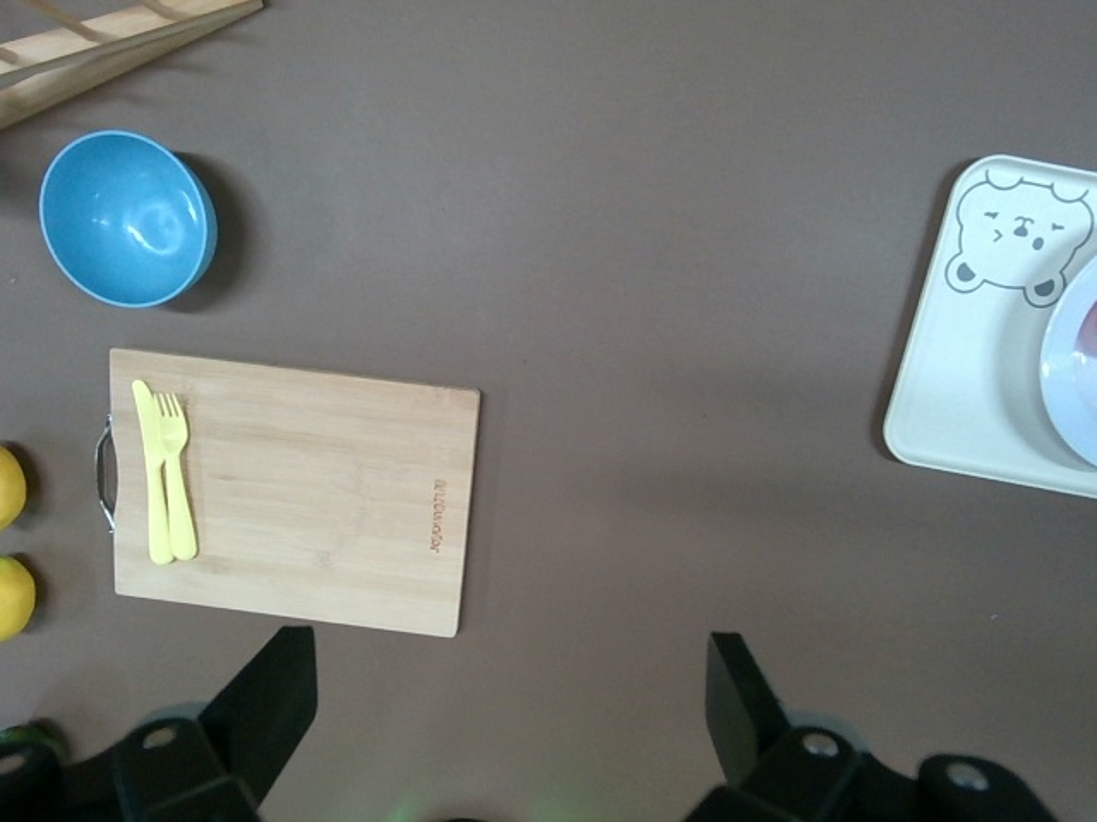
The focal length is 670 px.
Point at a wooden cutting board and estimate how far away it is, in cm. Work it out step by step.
Pixel: (329, 480)
Edge pixels: (119, 473), (466, 514)
Size in pixels = √((466 - 119)² + (514 - 473)²) = 349 px
Real size ≈ 32.3 cm
Depth = focal length · real size / size in pixels = 670 · 32.3 / 349 = 62.0 cm
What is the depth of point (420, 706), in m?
0.659
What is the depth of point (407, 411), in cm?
58.8
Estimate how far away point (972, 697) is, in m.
0.643
